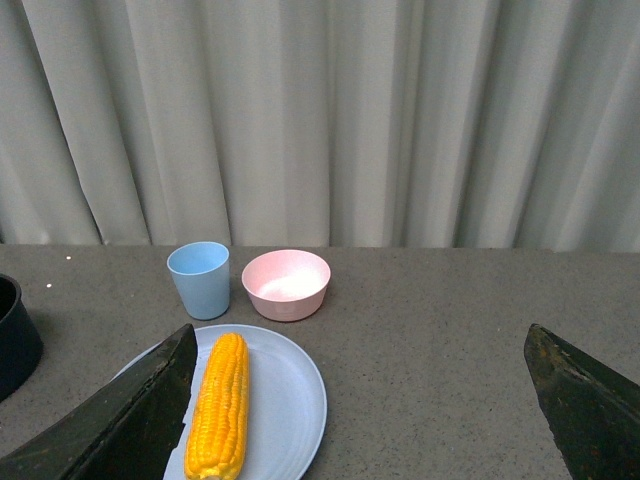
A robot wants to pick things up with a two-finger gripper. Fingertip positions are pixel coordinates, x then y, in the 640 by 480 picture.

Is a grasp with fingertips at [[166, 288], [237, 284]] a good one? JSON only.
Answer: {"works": true}

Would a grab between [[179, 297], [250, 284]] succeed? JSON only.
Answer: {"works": false, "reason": "slips"}

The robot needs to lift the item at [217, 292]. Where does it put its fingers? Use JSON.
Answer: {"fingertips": [[168, 296], [238, 278]]}

